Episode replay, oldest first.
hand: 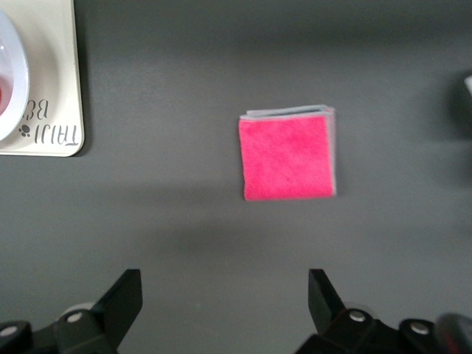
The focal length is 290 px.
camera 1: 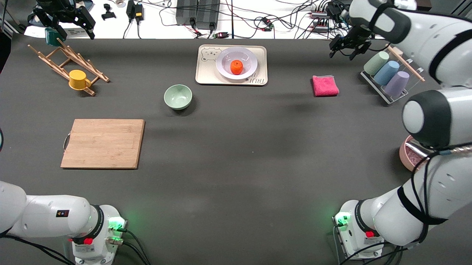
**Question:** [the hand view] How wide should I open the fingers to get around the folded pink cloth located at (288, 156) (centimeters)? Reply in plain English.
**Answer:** It measures about 12.4 cm.

